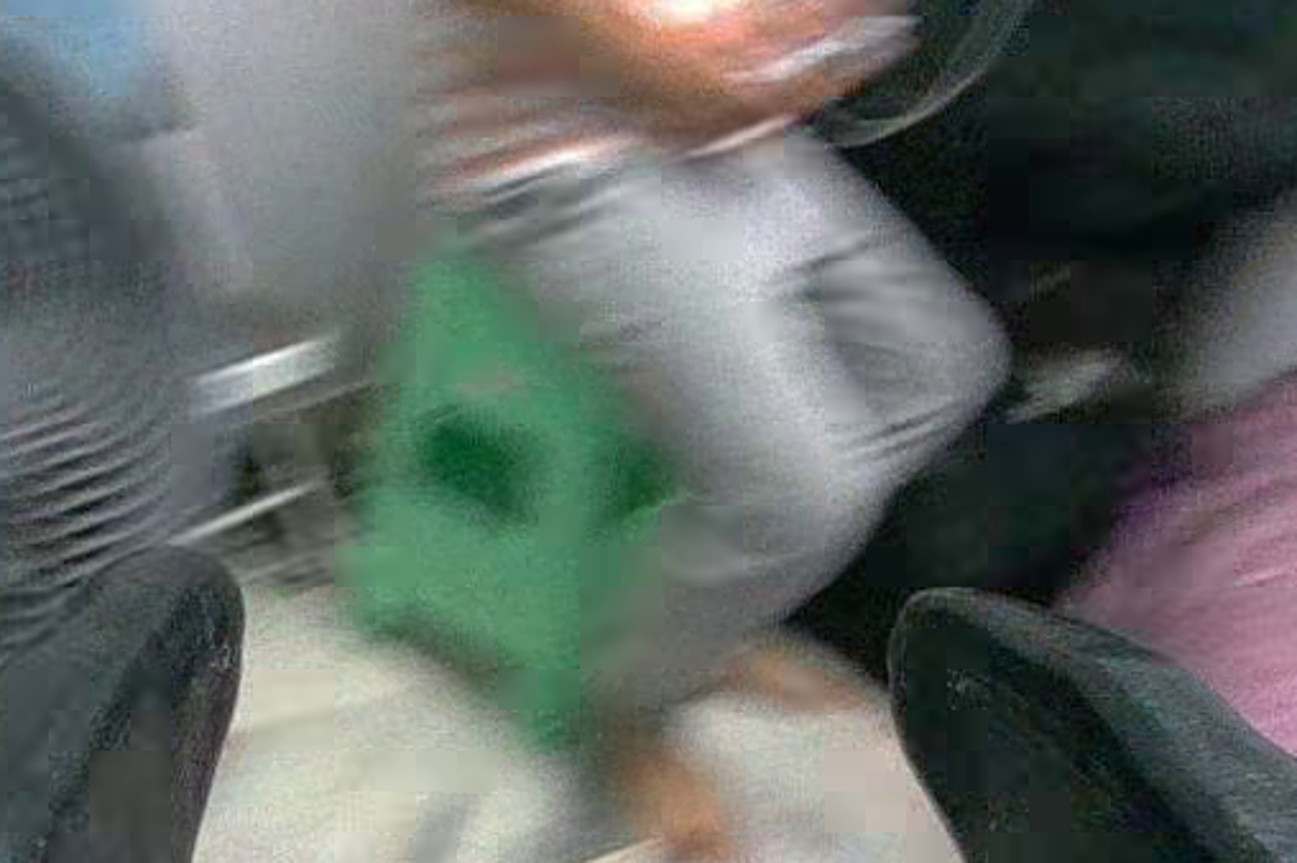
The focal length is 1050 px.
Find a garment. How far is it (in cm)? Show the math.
Position in the image: (795, 348)
Edges: (694, 165), (828, 578)
Apparent span = √((828 − 694)² + (578 − 165)²) = 434 px
Real span ≈ 39.4 cm
Distance from the camera = focal length × real span / apparent span = 1050 × 39.4 / 434 = 95.3 cm
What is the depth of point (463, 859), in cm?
106.5
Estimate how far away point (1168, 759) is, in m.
0.067
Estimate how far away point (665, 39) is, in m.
0.861
